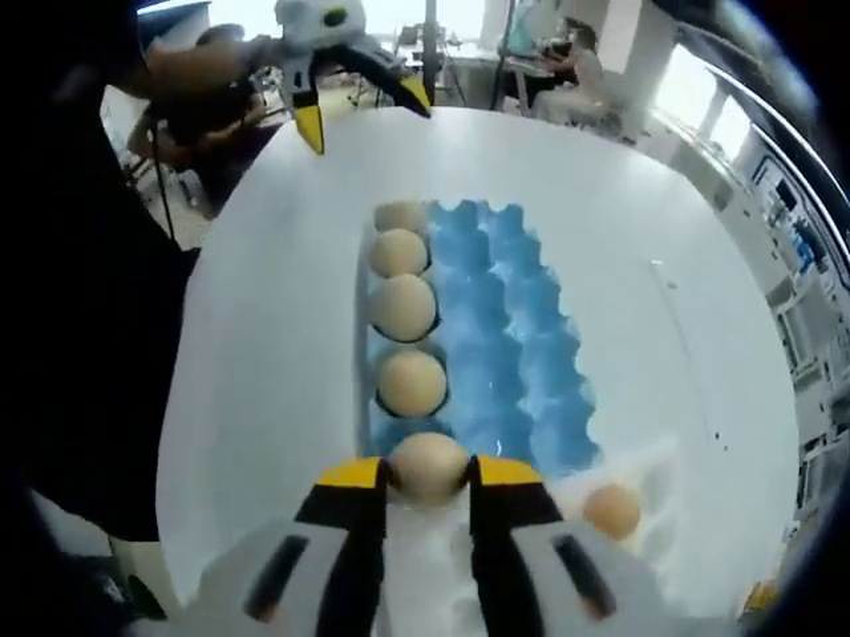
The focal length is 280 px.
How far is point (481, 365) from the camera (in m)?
0.175
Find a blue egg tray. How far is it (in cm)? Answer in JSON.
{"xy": [518, 404], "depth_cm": 15.3}
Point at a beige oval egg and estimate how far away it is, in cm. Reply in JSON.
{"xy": [429, 463], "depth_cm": 9.8}
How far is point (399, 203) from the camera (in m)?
0.211
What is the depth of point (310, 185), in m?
0.297
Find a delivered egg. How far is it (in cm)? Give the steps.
Position in the image: (400, 252)
Opposite edges: (369, 252), (426, 252)
Size in pixels = 426 - 369 = 57 px
Actual size ≈ 4.0 cm
Distance from the camera = focal length · actual size / size in pixels = 280 · 4.0 / 57 = 19.6 cm
